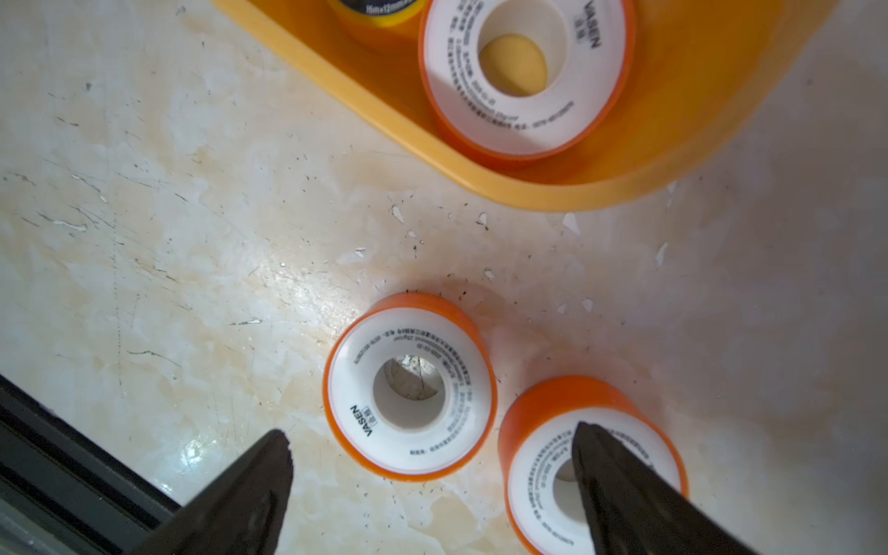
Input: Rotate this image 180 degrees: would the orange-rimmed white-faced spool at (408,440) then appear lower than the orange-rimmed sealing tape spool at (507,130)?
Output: no
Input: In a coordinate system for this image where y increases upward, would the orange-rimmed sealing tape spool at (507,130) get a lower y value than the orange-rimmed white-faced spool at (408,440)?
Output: no
